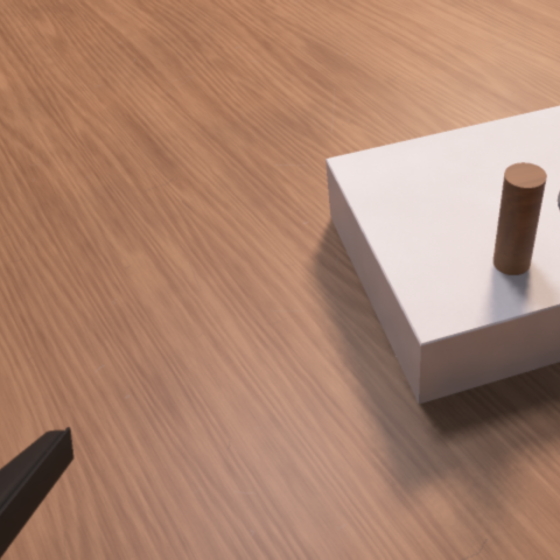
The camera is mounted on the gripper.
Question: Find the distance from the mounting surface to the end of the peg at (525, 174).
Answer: roughly 0.03m

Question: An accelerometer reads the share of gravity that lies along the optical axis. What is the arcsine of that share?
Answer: roughly 44°

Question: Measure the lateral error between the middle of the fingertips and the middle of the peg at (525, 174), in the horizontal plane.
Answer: roughly 0.11m

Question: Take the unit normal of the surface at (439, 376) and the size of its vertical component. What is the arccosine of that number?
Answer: roughly 90°

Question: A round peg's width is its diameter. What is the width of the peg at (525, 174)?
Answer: roughly 0.01m

